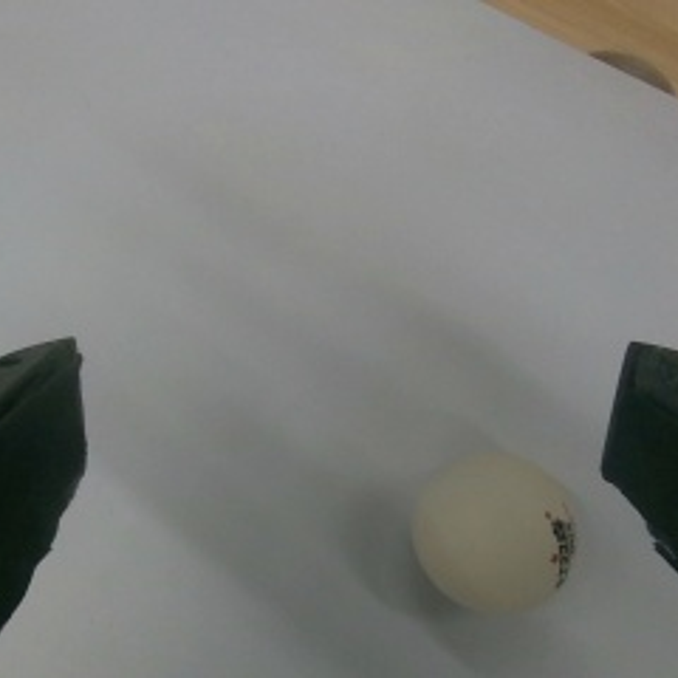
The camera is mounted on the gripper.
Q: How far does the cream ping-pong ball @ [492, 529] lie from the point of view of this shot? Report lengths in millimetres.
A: ~142 millimetres
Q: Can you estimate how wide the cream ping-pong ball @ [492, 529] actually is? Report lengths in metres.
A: ~0.04 metres
